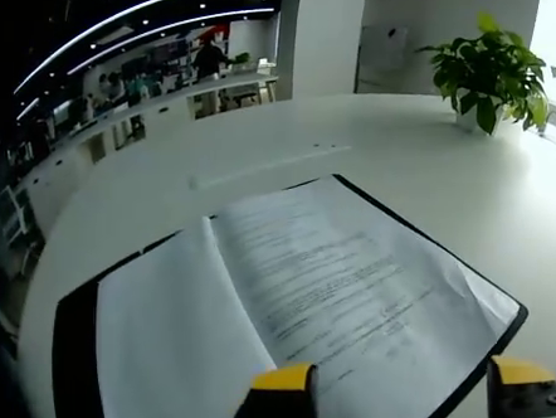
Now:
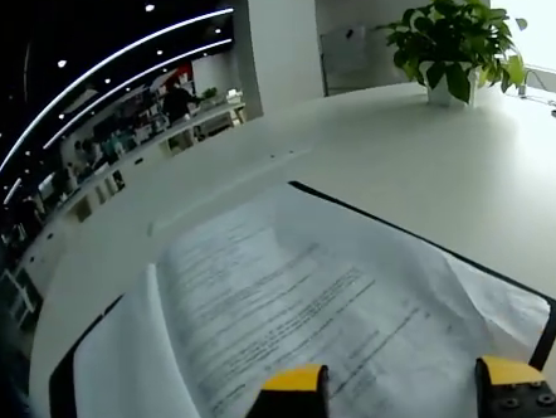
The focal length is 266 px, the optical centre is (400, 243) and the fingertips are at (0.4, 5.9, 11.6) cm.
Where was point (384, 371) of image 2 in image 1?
[409, 323]
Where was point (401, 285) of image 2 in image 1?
[424, 271]
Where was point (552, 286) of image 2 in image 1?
[525, 297]
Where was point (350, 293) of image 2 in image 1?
[389, 270]
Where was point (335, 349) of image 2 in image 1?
[375, 303]
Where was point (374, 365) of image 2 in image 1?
[402, 318]
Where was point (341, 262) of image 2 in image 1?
[381, 248]
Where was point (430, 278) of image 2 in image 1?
[445, 272]
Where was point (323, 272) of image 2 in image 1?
[368, 252]
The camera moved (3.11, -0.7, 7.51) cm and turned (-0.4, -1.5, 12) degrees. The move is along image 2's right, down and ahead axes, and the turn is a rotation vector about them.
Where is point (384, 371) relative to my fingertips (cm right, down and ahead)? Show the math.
In image 1: (409, 323)
Lens distortion: too large to triangulate
Depth by eye ≈ 11.9 cm
Right of the camera ≈ -0.8 cm
Down from the camera ≈ 6.2 cm
From the fingertips = (right, down, depth) - fingertips = (-0.8, 6.2, 11.9) - (0.4, 5.9, 11.6) = (-1.2, 0.3, 0.3) cm
If I closed now, would that point be between the fingertips? yes
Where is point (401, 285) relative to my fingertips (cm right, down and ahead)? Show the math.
In image 1: (424, 271)
Lens distortion: small
Corrected for the turn = (424, 271) rotated by (0.4, 1.5, -12) degrees = (436, 263)
Disparity in x = 436 - 401 = 35 px
Pixels from centre = 436 - 400 = 36 px
Depth = (focal length × move right - pixels from centre × move ahead) / disparity = (266 × 3.11 - 36 × 7.51) / 35 = (827.26 - 270.36) / 35 = 556.9 / 35 = 15.9 cm
Right of the camera = (x - centre x) × depth / focal length = (401 - 400) × 15.9 / 266 = 0.1 cm
Down from the camera = (y - centre y) × depth / focal length = (285 - 243) × 15.9 / 266 = 2.5 cm
From the fingertips = (right, down, depth) - fingertips = (0.1, 2.5, 15.9) - (0.4, 5.9, 11.6) = (-0.3, -3.4, 4.3) cm
If I closed now, would that point be between the fingertips? no
